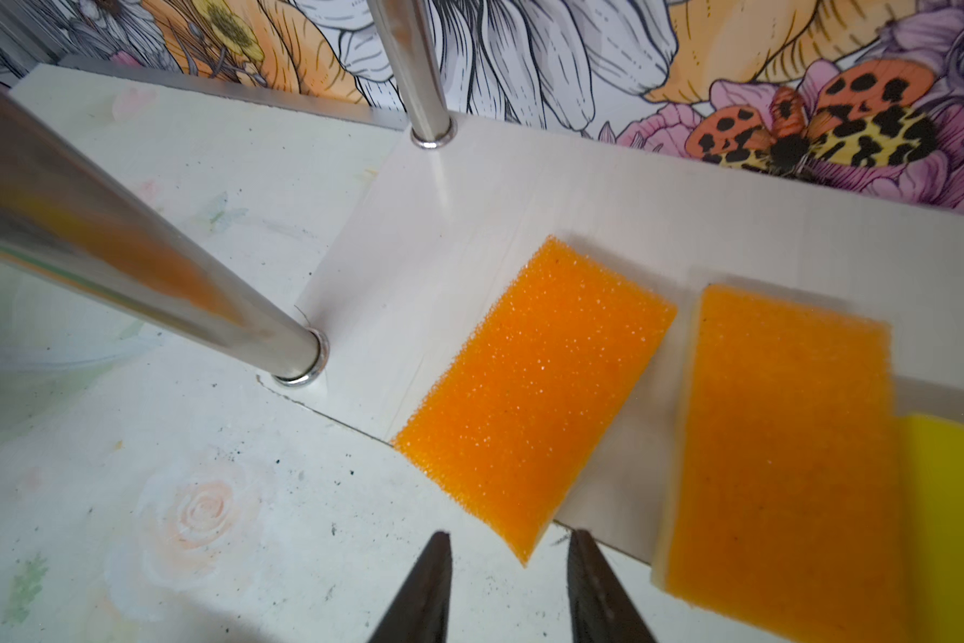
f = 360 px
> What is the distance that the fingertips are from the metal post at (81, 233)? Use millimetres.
about 136 millimetres
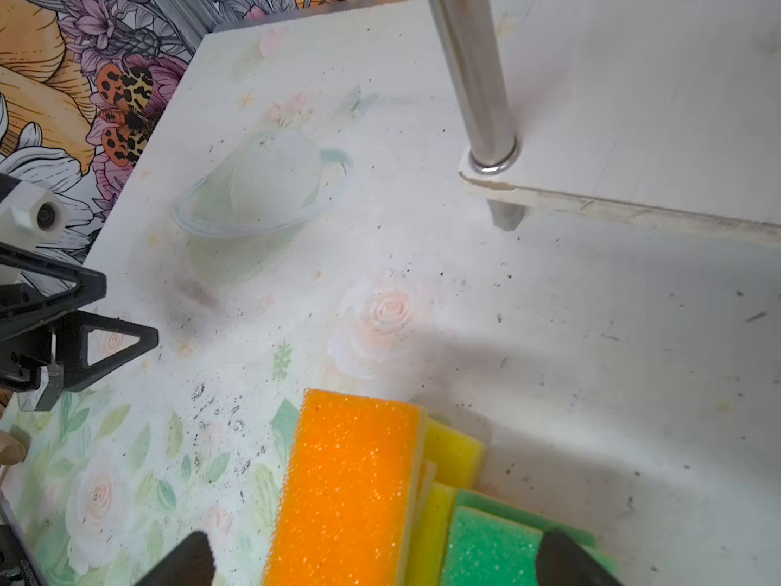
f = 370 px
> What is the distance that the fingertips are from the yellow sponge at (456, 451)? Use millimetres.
about 141 millimetres
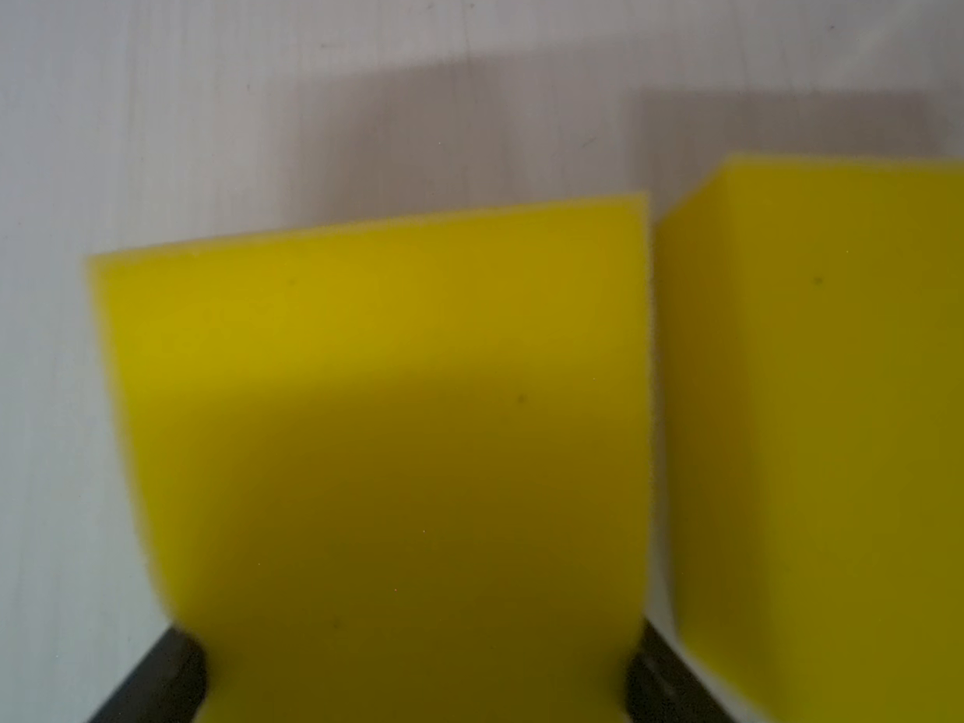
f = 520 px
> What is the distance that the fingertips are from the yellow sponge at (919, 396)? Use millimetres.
about 91 millimetres
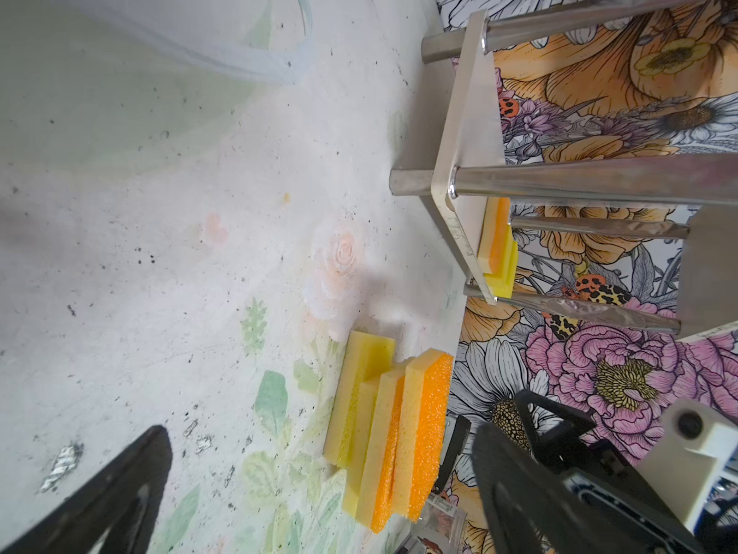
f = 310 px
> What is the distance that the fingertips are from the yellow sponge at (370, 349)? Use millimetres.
about 206 millimetres
